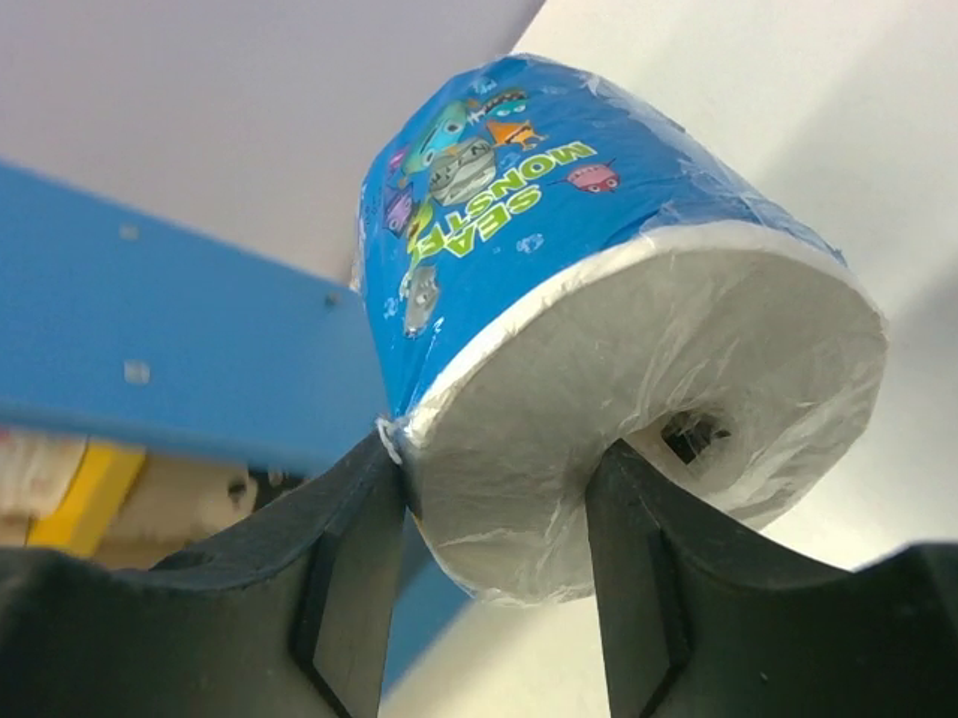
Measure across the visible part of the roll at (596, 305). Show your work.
Actual span: about 8.6 cm
Edges: (388, 387), (802, 225)
Apparent span = sqrt((802 - 388)^2 + (387 - 225)^2) = 445 px
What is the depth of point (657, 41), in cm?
48.3
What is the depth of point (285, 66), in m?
0.57
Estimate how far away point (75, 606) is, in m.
0.04
